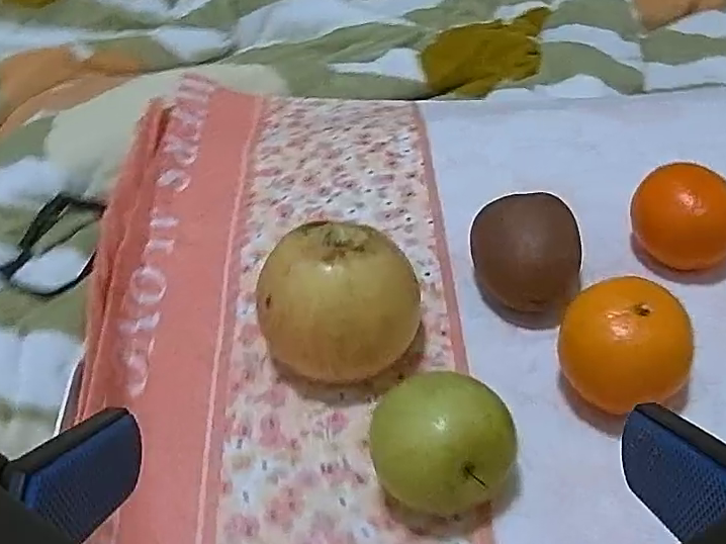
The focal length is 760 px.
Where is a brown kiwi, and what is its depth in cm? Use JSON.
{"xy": [524, 237], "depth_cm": 34.6}
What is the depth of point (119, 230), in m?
0.402
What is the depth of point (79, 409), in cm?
28.8
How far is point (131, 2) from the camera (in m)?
1.013
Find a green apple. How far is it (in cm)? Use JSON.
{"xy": [440, 433], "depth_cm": 26.1}
